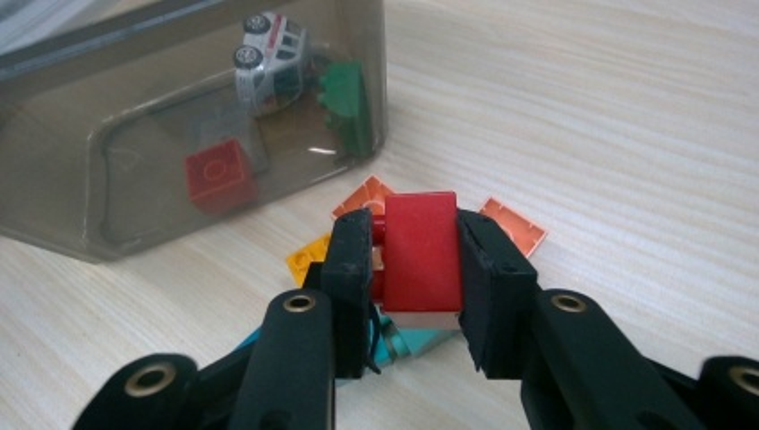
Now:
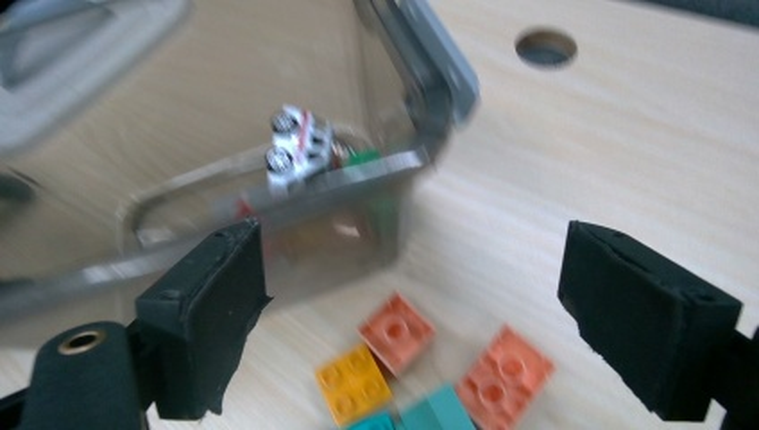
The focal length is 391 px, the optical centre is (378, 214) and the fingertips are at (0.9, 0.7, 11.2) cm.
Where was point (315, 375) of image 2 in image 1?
[286, 264]
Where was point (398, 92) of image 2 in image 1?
out of view
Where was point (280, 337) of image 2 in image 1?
[251, 238]
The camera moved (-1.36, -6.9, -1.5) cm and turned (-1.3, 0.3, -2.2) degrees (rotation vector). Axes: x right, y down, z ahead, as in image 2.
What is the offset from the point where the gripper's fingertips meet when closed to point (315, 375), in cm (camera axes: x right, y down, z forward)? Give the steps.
Same point in image 1: (286, 264)
Lens distortion: small
Without the rotation = (286, 264) rotated by (1.3, -0.3, 2.2) degrees = (282, 251)
Shift in y = 251 - 375 = -124 px
Pixels from centre = 251 - 214 = 37 px
Depth = (focal length * move down - pixels from centre * move ahead) / shift = (391 * (-6.9) - 37 * (-1.5)) / (-124) = (-2697.9 - (-55.5)) / (-124) = -2642.4 / (-124) = 21.3 cm
Right of the camera = (x - centre x) * depth / focal length = (315 - 378) * 21.3 / 391 = -3.4 cm
Down from the camera = (y - centre y) * depth / focal length = (375 - 214) * 21.3 / 391 = 8.8 cm
Offset = (right, down, depth) - fingertips = (-3.4, 8.8, 21.3) - (0.9, 0.7, 11.2) = (-4.3, 8.1, 10.1) cm
Would the fingertips close on that exact spot? no
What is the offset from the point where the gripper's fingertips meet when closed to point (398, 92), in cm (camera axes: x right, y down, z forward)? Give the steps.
Same point in image 1: out of view, so can't triangulate
Estimated depth: about 17.7 cm
Right of the camera = (x - centre x) * depth / focal length = (398 - 378) * 17.7 / 391 = 0.9 cm
Down from the camera = (y - centre y) * depth / focal length = (92 - 214) * 17.7 / 391 = -5.5 cm
Offset = (right, down, depth) - fingertips = (0.9, -5.5, 17.7) - (0.9, 0.7, 11.2) = (0.0, -6.2, 6.5) cm
Would the fingertips close on that exact spot? no
